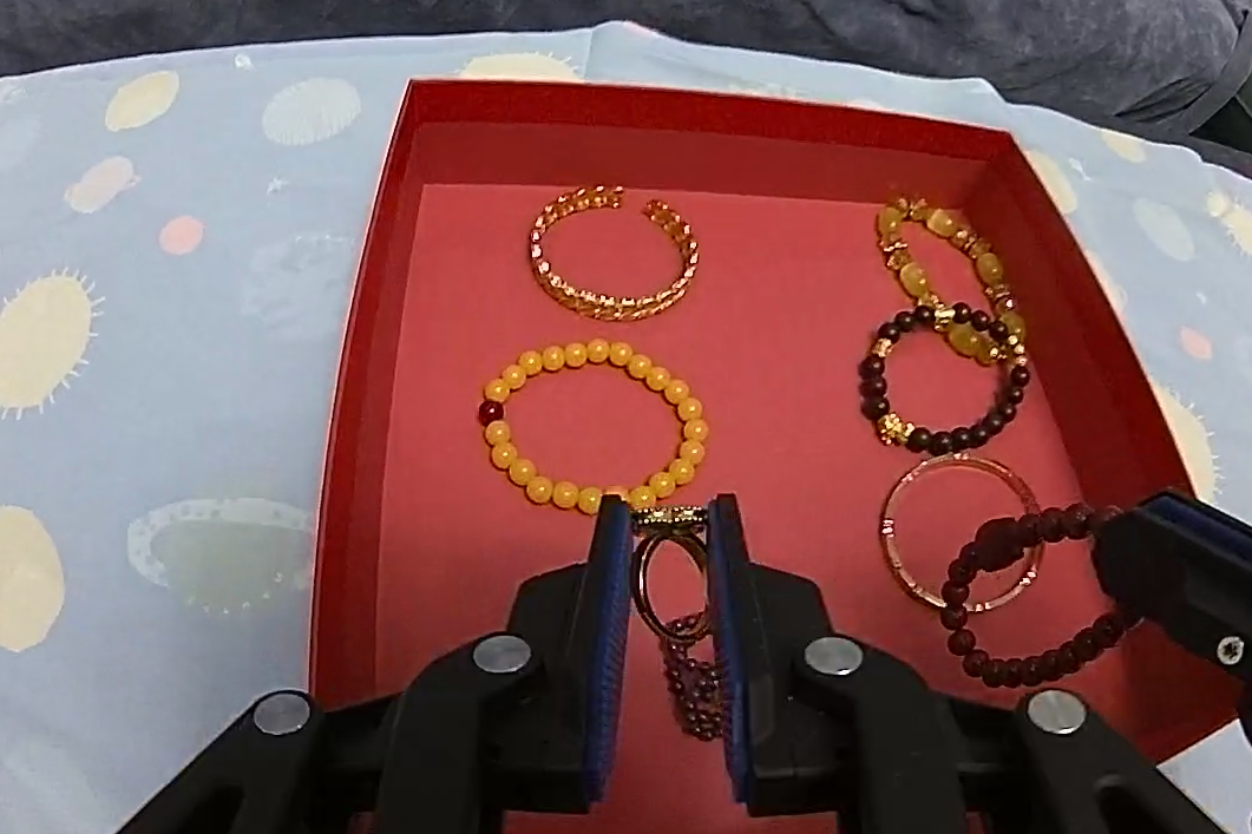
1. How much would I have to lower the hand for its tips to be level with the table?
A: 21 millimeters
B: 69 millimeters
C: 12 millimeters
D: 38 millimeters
B: 69 millimeters
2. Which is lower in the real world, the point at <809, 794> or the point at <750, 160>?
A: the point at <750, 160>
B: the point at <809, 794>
A: the point at <750, 160>
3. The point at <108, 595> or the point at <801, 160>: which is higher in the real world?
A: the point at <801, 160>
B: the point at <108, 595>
A: the point at <801, 160>
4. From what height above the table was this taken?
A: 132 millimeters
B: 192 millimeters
B: 192 millimeters
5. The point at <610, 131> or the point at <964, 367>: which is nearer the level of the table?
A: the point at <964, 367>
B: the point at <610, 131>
A: the point at <964, 367>
